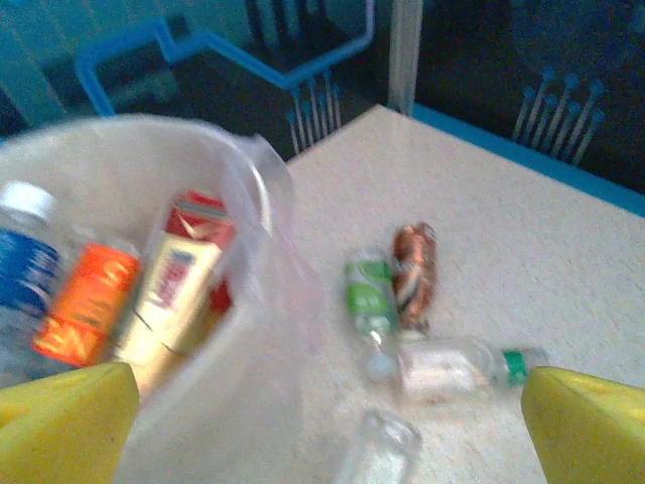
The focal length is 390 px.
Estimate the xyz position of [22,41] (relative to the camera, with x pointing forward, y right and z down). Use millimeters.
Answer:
(386, -298, -198)

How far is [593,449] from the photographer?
0.229 ft

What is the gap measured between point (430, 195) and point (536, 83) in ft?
0.82

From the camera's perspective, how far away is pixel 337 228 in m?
0.61

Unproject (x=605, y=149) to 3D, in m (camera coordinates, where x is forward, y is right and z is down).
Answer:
(0.613, 0.446, -0.145)

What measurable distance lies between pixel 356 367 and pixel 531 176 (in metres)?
0.44

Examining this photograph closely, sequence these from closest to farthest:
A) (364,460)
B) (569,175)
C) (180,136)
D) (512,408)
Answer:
(180,136) < (364,460) < (512,408) < (569,175)

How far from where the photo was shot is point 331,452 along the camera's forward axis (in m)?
0.40

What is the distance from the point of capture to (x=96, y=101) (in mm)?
458

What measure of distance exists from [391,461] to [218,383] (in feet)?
0.72

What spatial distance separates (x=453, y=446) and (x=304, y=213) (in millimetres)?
387

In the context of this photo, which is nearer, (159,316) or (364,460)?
(159,316)

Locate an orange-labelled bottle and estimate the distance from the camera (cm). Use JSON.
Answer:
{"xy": [87, 303], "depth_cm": 25.1}

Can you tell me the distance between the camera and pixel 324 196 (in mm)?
661

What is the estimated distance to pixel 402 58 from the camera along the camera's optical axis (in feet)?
2.52

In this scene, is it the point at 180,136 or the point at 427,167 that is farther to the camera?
the point at 427,167

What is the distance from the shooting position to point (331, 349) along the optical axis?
480 mm

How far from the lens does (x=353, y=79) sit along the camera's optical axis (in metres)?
0.74
